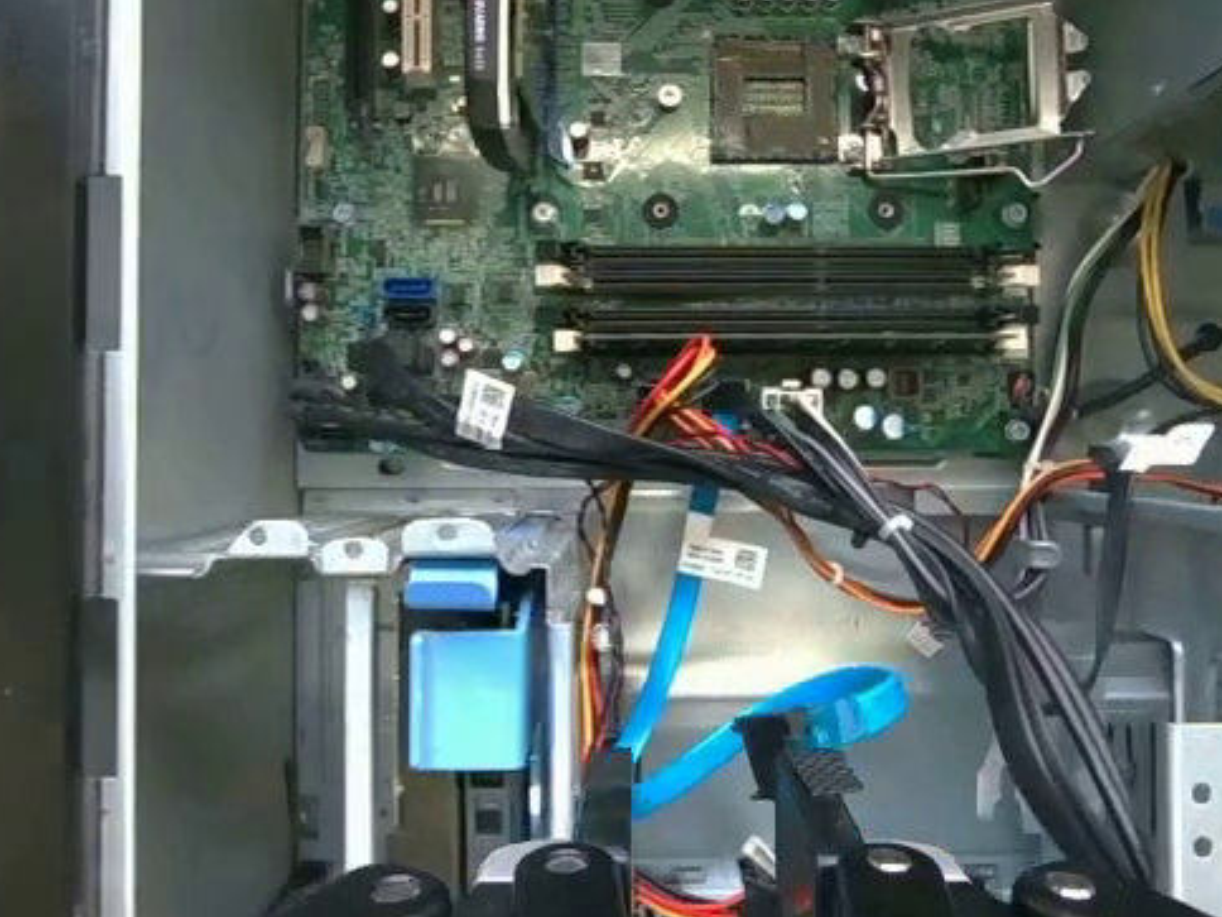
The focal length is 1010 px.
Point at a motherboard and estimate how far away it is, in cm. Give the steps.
Position in the image: (670, 69)
Opposite edges: (304, 107), (1056, 129)
Apparent span = √((1056 − 304)² + (129 − 107)²) = 752 px
True span ≈ 24.3 cm
Depth = focal length × true span / apparent span = 1010 × 24.3 / 752 = 32.6 cm
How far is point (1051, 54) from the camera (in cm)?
31.0
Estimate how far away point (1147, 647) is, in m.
0.260
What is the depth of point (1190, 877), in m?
0.185
